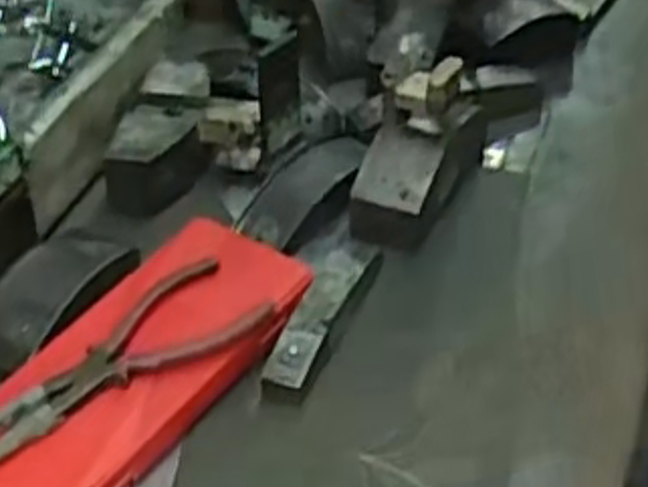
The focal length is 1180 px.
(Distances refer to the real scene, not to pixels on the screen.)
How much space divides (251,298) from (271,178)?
14.5 cm

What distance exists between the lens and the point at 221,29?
1023 millimetres

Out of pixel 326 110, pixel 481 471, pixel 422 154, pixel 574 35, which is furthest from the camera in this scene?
pixel 574 35

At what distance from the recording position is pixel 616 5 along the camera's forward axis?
3.717ft

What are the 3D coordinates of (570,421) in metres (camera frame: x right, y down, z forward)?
(0.145, 0.105, 0.704)

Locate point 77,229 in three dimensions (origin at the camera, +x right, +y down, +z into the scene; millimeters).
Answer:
(-172, -10, 818)

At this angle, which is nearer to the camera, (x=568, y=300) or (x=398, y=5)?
(x=568, y=300)

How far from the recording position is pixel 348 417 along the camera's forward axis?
27.42 inches

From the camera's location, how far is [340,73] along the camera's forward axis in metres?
0.971

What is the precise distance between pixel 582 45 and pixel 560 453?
49.3 cm

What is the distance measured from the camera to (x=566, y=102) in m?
1.004

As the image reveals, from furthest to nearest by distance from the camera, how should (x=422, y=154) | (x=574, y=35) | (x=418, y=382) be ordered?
1. (x=574, y=35)
2. (x=422, y=154)
3. (x=418, y=382)

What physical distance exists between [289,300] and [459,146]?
0.715 feet

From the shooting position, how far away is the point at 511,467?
2.177 ft

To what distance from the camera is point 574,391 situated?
727 millimetres

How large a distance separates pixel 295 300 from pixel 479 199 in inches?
7.42

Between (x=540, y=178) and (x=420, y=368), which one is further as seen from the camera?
(x=540, y=178)

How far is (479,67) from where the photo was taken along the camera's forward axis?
954 mm

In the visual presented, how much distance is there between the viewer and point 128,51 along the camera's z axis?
888mm

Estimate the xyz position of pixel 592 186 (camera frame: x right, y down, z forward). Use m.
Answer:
(0.208, -0.044, 0.930)

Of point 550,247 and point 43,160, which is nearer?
point 43,160

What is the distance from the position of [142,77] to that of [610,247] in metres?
0.380
